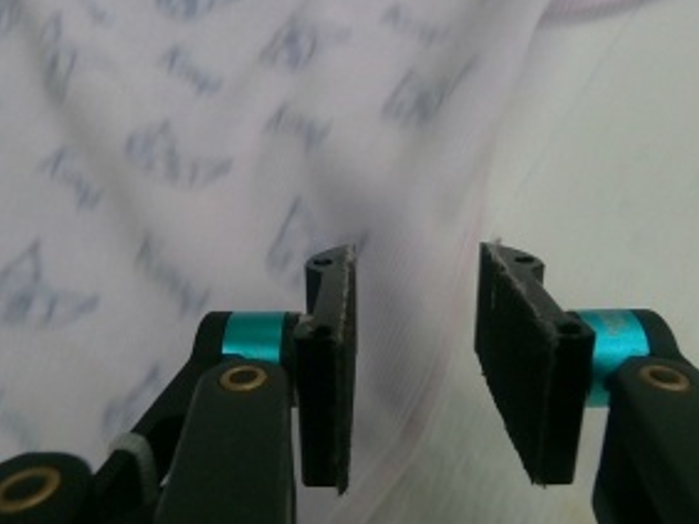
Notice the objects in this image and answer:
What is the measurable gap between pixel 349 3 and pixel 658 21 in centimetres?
10.5

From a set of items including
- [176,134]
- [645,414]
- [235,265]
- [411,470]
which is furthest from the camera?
[176,134]

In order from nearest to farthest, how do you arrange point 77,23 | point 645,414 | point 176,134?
1. point 645,414
2. point 176,134
3. point 77,23

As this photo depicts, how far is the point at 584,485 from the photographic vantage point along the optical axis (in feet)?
0.355

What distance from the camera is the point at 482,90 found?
0.167 metres

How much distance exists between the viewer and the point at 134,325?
5.37 inches

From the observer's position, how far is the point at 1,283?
14.4 cm

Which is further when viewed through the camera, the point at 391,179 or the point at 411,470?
the point at 391,179

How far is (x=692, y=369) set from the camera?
6.9cm

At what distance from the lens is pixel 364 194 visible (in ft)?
0.496

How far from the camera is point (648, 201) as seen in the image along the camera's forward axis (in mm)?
146

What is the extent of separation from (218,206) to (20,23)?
0.371 ft

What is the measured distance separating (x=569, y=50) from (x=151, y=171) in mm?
137

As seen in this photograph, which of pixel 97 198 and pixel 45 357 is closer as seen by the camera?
pixel 45 357

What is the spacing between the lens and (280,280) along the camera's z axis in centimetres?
14.0

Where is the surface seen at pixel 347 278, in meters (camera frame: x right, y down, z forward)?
(0.000, 0.003, 0.090)

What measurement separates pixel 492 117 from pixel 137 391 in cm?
12.4

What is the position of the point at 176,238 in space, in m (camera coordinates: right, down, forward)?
(-0.047, -0.006, 0.148)

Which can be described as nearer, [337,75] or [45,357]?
[45,357]

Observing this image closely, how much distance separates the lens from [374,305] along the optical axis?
0.444 feet

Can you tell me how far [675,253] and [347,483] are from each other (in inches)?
4.27

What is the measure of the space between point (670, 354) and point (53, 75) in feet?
0.633

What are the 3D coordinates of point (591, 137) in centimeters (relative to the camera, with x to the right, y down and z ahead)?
(7.1, -3.7, 15.7)
